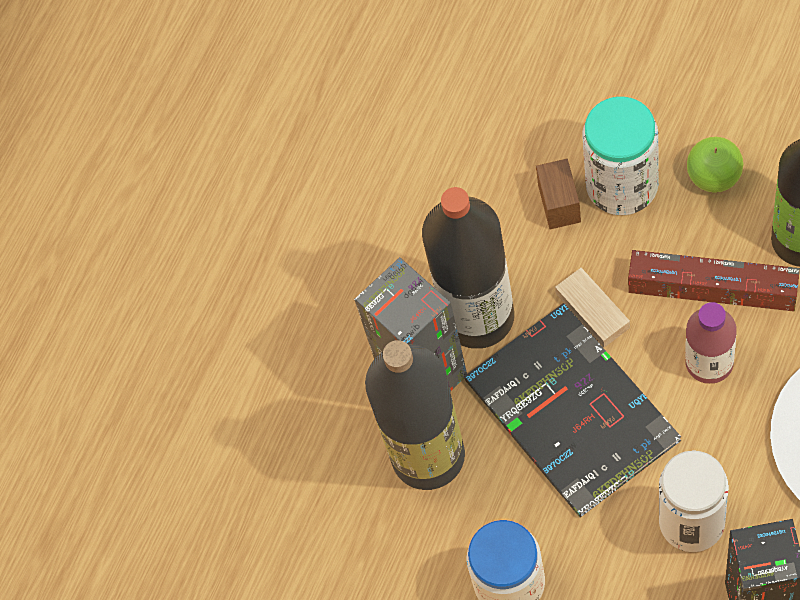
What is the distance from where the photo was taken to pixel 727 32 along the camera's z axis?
262.3cm

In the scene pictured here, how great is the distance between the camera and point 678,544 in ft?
7.659

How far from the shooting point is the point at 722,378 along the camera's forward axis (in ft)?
7.963

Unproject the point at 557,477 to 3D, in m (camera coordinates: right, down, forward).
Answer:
(0.182, 0.205, 2.393)

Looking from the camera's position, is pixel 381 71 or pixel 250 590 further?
pixel 381 71

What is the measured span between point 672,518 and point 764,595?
147 mm

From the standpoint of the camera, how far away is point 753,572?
213.4cm

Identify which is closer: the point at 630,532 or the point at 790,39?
the point at 630,532

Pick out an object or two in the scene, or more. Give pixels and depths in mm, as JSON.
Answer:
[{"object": "jar", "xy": [692, 501], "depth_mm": 2225}, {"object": "book", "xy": [572, 409], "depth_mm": 2425}]

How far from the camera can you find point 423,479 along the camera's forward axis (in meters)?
2.386

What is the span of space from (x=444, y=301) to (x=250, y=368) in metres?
0.337

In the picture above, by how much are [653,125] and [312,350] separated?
491 millimetres

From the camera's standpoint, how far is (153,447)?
2482 mm

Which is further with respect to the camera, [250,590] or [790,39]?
[790,39]

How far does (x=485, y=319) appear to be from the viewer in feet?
7.912

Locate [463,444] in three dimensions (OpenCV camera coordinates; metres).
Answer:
(0.074, 0.169, 2.420)

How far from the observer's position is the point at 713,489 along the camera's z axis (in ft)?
7.308

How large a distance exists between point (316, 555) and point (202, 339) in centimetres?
31.6
